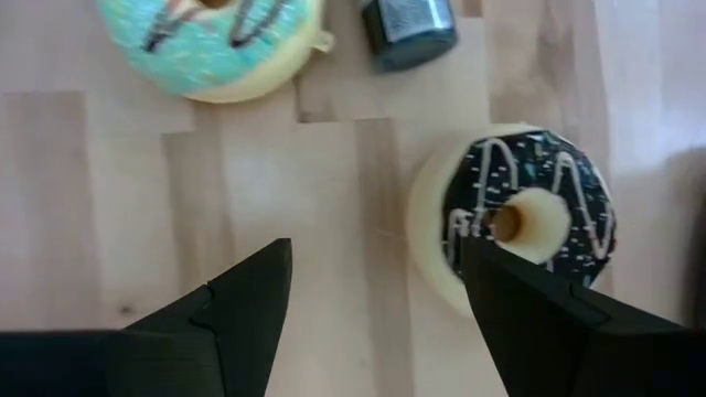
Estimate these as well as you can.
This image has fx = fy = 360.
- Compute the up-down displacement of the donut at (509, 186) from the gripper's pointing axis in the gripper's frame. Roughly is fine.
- Up by 1 cm
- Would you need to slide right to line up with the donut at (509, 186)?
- Yes
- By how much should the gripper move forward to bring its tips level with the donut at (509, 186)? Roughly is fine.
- 3 cm
